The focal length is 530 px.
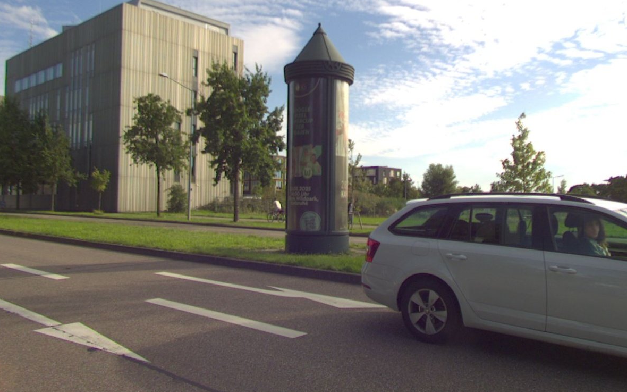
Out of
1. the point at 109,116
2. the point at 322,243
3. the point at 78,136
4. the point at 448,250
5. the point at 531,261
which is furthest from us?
the point at 78,136

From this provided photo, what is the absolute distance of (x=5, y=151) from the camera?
58.8 meters

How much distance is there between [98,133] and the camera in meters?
64.0

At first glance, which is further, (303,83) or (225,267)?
(303,83)

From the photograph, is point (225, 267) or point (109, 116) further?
point (109, 116)

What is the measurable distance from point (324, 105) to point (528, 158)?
13.2 m

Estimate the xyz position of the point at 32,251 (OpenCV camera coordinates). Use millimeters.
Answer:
(-7722, 1485, 14744)

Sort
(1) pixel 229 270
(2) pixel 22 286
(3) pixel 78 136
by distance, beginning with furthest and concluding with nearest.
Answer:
(3) pixel 78 136 → (1) pixel 229 270 → (2) pixel 22 286

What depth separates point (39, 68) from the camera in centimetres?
7709

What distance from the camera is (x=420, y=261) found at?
208 inches

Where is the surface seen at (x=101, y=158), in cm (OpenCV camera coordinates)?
(-2501, -435, 6308)

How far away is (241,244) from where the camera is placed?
14020mm

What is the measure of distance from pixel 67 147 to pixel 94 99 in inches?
382

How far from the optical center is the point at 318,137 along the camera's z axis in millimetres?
12037

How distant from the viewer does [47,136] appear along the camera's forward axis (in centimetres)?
5563

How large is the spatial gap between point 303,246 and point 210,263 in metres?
2.06

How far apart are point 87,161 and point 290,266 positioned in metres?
62.1

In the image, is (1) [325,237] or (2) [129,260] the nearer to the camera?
(1) [325,237]

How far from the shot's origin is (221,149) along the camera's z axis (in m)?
35.5

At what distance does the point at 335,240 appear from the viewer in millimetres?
12062

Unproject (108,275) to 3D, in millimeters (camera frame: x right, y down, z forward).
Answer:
(-3840, 1439, 10051)

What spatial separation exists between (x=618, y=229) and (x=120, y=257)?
11459 millimetres

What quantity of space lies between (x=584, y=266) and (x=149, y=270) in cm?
856
